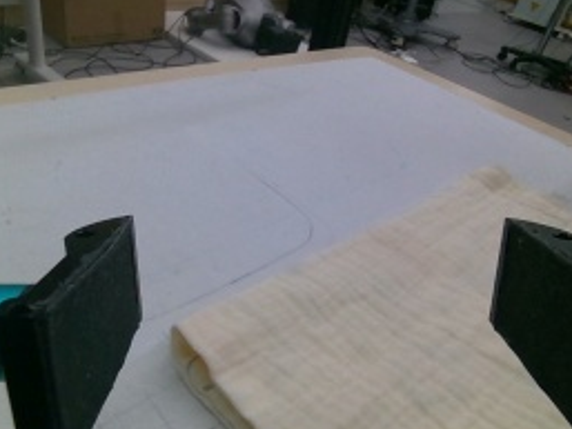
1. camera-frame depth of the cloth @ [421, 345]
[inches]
9.0
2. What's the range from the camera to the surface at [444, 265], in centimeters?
28.1
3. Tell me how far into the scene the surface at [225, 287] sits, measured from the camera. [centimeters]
23.6
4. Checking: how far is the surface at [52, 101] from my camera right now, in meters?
0.362
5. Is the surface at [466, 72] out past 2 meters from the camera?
yes
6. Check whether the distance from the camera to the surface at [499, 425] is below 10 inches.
yes
